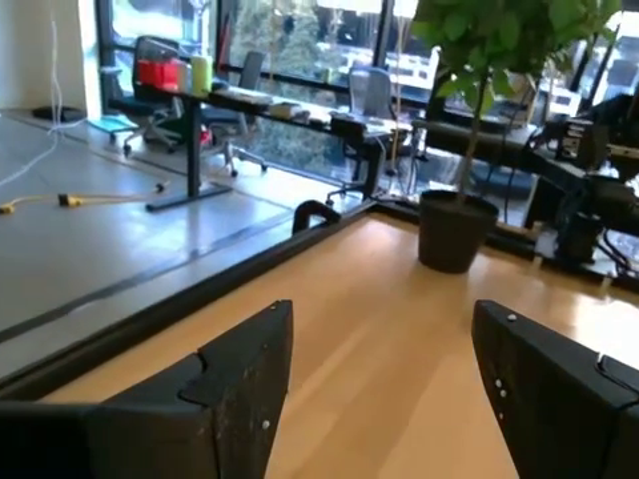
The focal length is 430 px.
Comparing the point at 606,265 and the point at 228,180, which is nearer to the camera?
the point at 606,265

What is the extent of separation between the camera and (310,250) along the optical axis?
0.648 metres

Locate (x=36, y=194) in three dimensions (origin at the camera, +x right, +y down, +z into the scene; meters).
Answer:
(-1.966, -0.310, 3.124)

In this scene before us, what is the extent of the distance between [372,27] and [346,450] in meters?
3.767

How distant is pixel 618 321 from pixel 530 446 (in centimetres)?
61.9

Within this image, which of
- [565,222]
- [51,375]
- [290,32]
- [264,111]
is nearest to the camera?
[51,375]

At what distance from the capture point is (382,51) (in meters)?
3.455

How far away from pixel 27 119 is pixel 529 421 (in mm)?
6059

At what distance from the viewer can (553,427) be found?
6.7cm

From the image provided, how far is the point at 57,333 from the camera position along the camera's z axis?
1825 mm

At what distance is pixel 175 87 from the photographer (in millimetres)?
2653

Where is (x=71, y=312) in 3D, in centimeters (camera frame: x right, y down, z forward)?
(-109.5, 32.2, 196.9)

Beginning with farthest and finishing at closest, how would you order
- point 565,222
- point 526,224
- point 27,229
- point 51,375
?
point 27,229 > point 526,224 > point 565,222 > point 51,375

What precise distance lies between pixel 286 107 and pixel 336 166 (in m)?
1.798

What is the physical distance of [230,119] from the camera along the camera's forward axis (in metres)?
4.141

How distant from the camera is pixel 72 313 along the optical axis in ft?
6.433

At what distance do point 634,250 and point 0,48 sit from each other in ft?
18.417

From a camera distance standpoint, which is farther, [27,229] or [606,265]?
[27,229]

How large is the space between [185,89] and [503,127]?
2.069 metres

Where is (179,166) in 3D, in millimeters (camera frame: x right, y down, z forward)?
(-1327, -689, 4200)

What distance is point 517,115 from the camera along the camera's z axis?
1.265 meters

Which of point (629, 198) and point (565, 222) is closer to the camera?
point (629, 198)

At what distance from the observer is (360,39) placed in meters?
3.609
